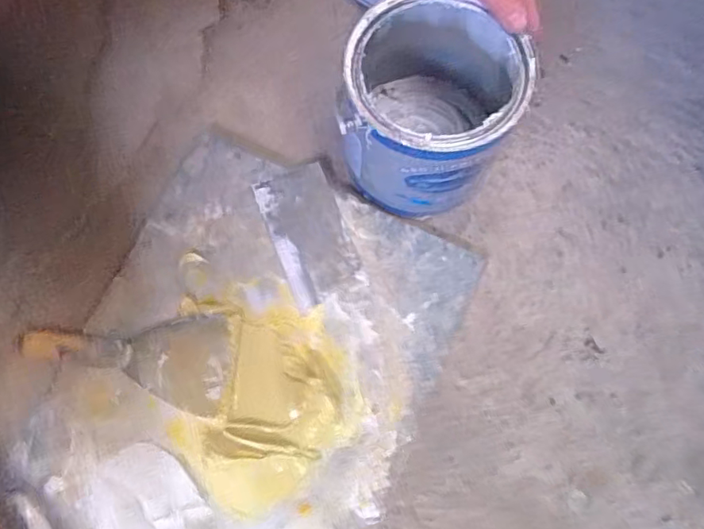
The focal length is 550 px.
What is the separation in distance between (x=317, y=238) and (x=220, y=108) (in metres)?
0.188

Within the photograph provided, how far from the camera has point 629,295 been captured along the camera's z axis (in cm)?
58.3

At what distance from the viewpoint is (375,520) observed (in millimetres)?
492

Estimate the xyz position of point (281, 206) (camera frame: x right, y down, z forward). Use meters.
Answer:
(-0.074, -0.060, 0.556)

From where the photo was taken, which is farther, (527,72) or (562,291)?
(562,291)

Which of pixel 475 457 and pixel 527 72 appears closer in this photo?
pixel 527 72

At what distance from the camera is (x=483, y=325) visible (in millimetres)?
558

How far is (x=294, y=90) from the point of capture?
1.990 ft

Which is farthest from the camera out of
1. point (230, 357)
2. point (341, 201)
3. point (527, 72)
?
point (341, 201)

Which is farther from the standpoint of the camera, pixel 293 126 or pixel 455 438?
pixel 293 126

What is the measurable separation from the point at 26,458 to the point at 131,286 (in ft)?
0.582

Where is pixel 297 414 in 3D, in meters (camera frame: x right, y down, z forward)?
(-0.051, 0.134, 0.497)

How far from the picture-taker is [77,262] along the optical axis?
0.528m

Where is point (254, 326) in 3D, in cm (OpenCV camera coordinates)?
(-9.4, 5.9, 52.1)

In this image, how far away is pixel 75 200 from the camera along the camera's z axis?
0.543 m

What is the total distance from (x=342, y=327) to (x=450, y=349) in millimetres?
105

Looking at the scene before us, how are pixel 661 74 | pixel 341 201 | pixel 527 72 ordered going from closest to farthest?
pixel 527 72
pixel 341 201
pixel 661 74

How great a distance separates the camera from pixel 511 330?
1.847 ft

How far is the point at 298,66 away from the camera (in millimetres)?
617

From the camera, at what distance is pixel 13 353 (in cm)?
50.2

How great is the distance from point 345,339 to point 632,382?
0.915 ft

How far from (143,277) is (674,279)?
1.782 ft

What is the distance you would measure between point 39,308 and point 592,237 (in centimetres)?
56.3
